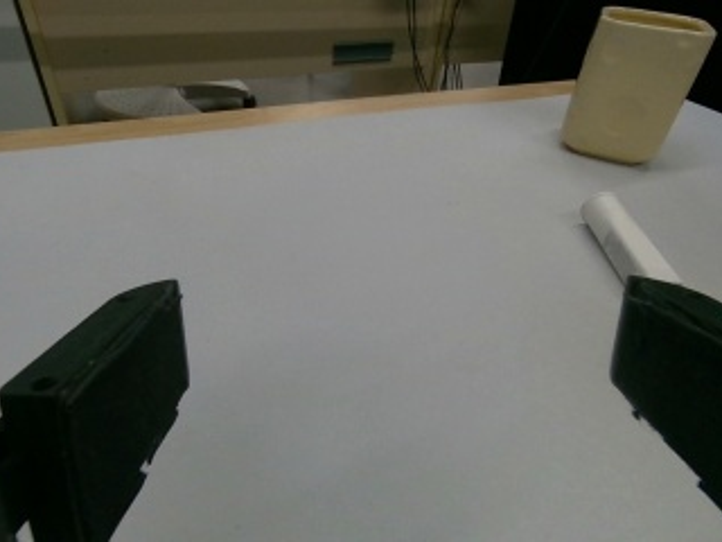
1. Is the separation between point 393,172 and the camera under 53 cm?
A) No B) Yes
B
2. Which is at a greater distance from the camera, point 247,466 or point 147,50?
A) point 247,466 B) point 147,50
B
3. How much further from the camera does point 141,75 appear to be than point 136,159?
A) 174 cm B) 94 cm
B
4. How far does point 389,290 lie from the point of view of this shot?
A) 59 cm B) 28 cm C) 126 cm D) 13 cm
B
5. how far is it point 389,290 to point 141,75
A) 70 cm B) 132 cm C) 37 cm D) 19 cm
B
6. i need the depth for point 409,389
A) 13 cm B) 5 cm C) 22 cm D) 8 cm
C
